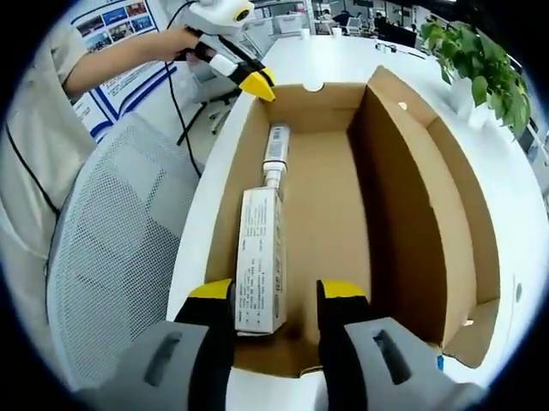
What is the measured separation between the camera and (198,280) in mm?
189

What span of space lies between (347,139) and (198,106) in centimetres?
226.6

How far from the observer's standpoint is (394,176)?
0.483ft

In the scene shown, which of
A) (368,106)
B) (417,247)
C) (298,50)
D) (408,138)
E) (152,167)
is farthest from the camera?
(298,50)

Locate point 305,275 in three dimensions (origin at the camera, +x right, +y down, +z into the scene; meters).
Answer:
(0.031, 0.074, 0.170)

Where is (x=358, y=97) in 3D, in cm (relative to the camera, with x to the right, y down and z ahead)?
(11.5, -14.7, 20.1)

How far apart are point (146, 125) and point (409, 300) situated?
371 mm

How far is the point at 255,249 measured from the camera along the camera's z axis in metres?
0.129

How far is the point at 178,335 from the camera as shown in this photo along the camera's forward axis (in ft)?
0.161

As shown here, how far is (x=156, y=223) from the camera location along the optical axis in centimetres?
22.0

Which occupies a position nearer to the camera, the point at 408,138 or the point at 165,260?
the point at 408,138

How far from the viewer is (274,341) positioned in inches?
5.42

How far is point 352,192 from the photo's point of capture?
0.669ft

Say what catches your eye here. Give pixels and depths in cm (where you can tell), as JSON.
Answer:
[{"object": "open brown shoe box", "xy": [322, 205], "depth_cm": 20.4}, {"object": "silver tube", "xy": [276, 151], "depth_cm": 22.3}, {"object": "grey mesh chair", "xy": [103, 257]}, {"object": "white carton", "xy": [259, 257], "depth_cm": 12.6}, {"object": "potted plant", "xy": [476, 60]}]

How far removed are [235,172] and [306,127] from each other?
0.161m

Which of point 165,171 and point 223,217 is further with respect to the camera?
point 165,171

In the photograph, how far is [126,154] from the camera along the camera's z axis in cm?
17.9

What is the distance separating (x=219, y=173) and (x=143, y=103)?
5.317ft
